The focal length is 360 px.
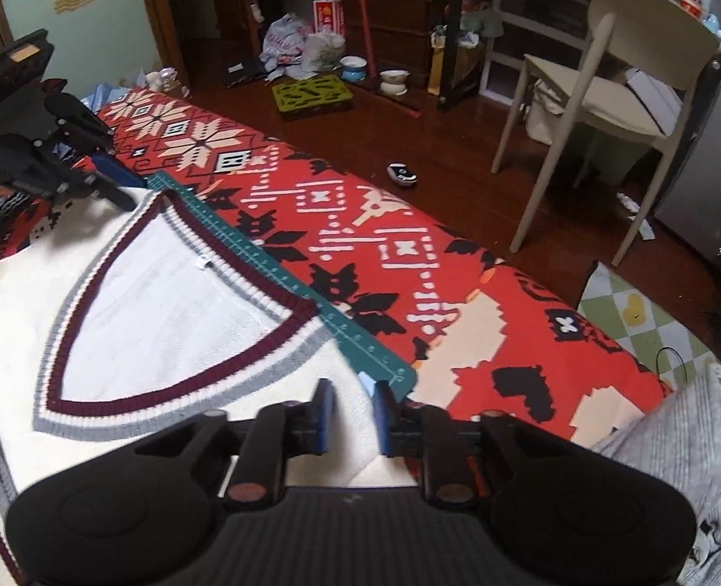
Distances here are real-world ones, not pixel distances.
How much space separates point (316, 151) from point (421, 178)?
1.255 ft

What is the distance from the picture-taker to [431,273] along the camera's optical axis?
228 millimetres

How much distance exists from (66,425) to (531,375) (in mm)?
291

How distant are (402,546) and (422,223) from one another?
0.236 m

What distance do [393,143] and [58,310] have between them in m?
1.158

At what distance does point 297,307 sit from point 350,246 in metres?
0.061

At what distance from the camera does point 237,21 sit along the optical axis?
1.739 metres

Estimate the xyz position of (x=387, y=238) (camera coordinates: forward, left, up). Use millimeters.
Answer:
(246, -19, 38)

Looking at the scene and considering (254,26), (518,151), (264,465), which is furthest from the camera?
(254,26)

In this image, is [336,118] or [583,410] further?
[336,118]

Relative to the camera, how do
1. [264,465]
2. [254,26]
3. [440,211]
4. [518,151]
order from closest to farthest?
[264,465] → [440,211] → [518,151] → [254,26]

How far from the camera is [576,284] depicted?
81.5 centimetres

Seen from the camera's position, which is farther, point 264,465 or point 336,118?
point 336,118

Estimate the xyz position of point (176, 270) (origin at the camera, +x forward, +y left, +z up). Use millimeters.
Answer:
(225, 129, 17)

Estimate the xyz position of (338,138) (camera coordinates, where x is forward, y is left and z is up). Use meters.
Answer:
(1.193, 0.077, 0.558)

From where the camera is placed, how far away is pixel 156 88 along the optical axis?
1.117 meters

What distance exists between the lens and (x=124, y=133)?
0.368 metres

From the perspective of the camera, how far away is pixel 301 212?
26.4cm

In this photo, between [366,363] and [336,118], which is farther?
[336,118]

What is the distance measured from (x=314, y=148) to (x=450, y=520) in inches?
49.53

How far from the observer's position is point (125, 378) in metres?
0.178

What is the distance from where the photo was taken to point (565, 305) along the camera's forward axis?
22.1 centimetres

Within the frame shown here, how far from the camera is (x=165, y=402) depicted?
17.1 cm
